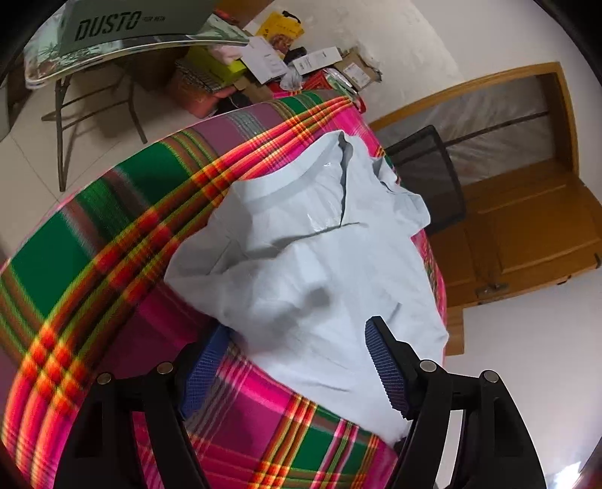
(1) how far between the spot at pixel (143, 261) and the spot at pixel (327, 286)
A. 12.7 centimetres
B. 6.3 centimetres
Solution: A.
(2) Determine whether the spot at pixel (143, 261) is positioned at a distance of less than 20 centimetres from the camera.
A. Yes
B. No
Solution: A.
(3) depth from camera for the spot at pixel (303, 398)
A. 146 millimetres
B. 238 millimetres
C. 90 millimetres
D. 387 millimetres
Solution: A.
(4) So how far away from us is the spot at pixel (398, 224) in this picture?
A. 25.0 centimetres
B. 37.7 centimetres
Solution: B.
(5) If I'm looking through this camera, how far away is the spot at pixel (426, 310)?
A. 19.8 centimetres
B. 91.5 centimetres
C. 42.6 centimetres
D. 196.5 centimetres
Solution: C.
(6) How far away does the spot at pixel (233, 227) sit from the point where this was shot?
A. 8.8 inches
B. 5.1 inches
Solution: B.
